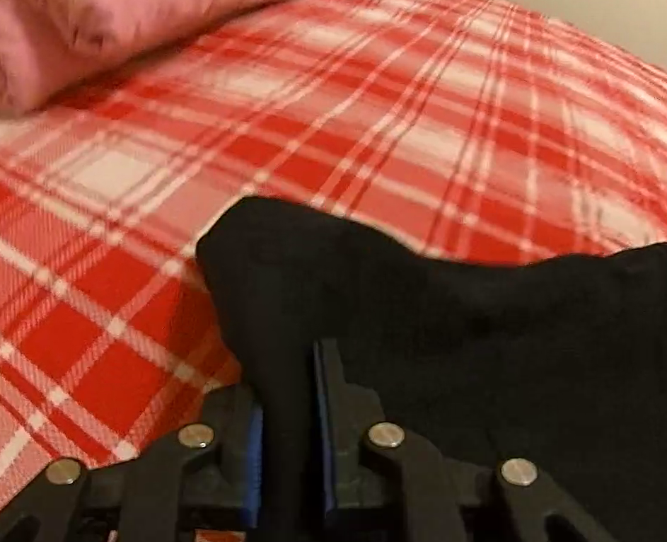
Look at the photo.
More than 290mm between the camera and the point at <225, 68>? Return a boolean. true
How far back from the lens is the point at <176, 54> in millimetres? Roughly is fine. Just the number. 392
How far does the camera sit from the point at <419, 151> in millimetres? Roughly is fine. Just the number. 309
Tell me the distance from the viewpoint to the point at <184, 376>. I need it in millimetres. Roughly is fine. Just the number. 165
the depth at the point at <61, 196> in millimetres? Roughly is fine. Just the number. 222
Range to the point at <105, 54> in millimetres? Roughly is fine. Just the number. 272
